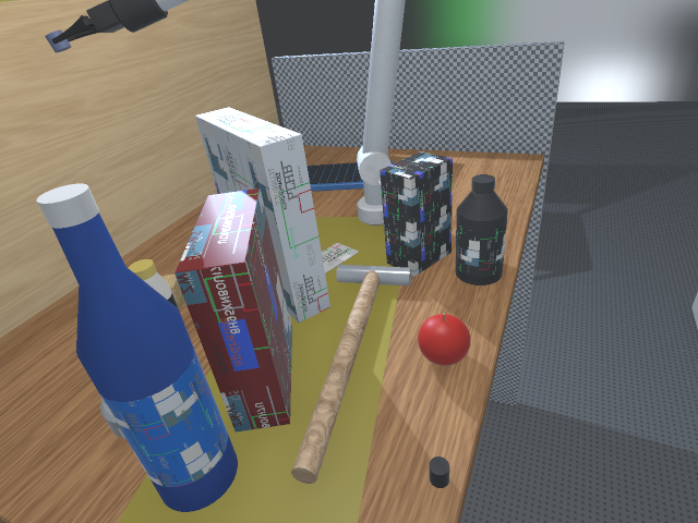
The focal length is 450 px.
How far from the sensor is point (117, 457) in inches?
18.63

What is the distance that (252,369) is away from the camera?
1.433ft

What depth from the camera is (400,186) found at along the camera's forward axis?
62.4cm

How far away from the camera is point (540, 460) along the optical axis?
4.377ft

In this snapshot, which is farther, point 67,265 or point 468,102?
point 468,102

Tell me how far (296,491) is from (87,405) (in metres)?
0.292

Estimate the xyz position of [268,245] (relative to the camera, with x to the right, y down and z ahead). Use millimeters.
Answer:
(-91, -18, 511)

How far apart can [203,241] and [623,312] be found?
1.893m

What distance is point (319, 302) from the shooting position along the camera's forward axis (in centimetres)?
63.0

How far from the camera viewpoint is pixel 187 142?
100.6 centimetres

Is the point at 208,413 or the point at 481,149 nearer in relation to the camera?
the point at 208,413

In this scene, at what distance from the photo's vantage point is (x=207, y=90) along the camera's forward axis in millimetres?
1042

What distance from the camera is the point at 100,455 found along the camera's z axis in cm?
47.7

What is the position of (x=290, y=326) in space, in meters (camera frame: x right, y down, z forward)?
(-0.078, 0.086, 0.600)

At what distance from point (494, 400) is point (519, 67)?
105.6 cm

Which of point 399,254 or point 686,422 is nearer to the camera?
point 399,254

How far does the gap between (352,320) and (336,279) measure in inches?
5.47
